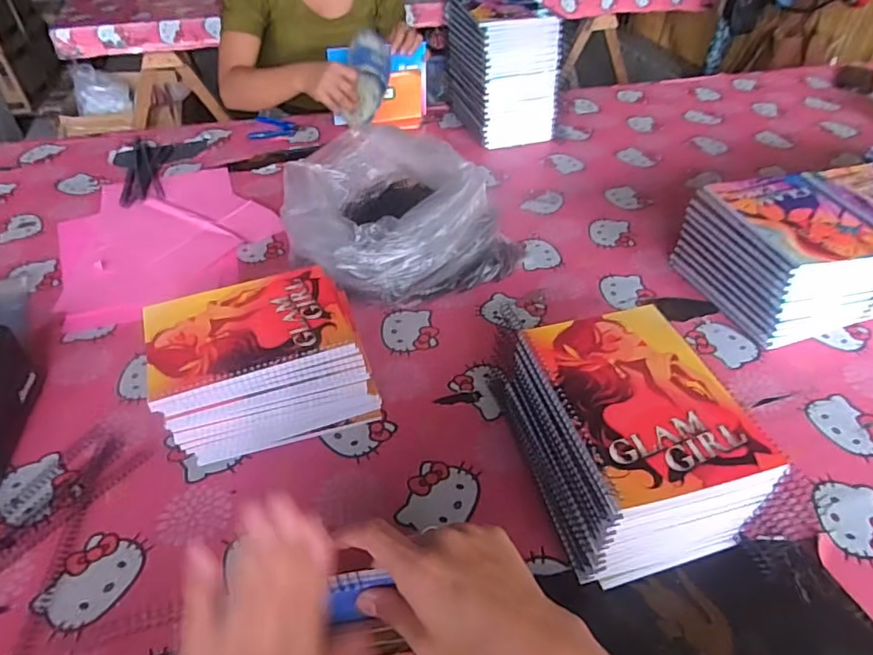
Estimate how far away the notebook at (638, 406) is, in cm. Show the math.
Opposite edges: (521, 334), (786, 465)
Actual span ~ 25.9 cm
Span in the image = sqrt((786 - 521)**2 + (465 - 334)**2) = 296 px
Focal length ~ 560 px
Distance = focal length * actual span / span in the image = 560 * 25.9 / 296 = 49.0 cm
